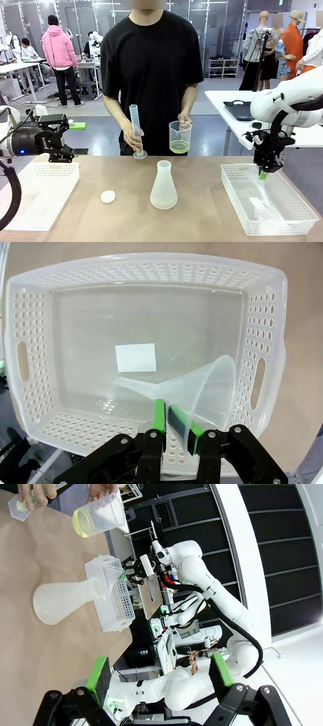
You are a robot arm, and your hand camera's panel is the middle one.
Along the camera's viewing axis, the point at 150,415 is 24.8 cm out.
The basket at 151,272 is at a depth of 16.2 cm.
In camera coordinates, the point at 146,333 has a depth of 21.8 cm.
